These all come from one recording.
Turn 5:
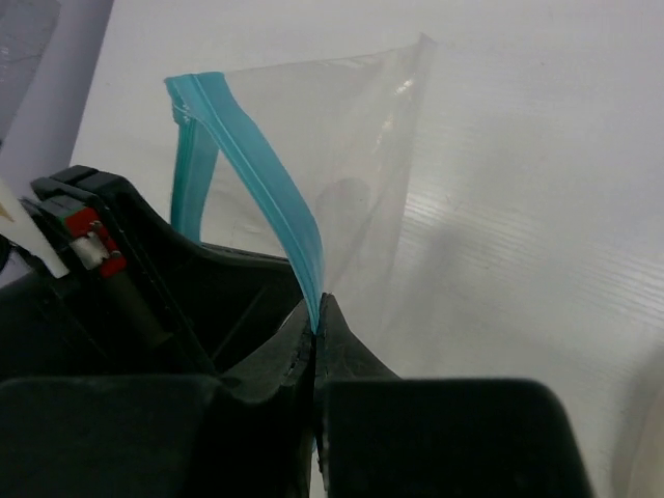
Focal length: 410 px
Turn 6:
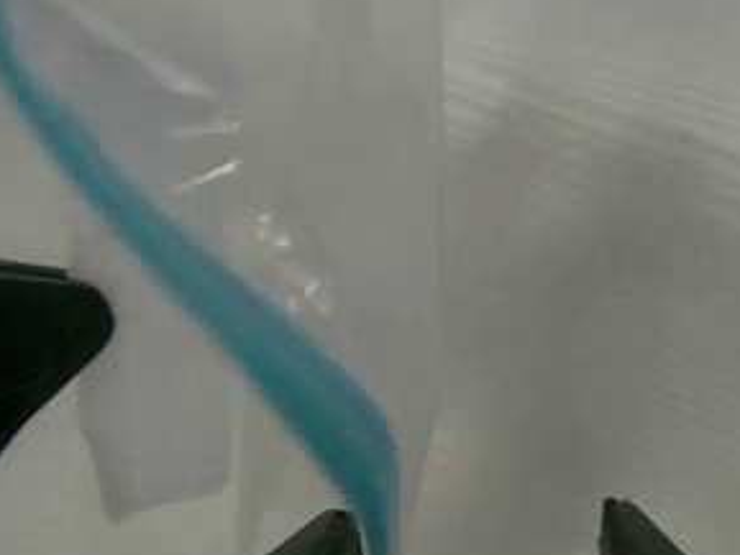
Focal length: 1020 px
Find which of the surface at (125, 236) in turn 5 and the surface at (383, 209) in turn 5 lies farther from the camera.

surface at (383, 209) in turn 5

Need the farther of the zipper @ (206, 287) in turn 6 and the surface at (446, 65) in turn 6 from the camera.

zipper @ (206, 287) in turn 6

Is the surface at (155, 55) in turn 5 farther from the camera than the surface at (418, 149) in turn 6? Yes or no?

Yes.

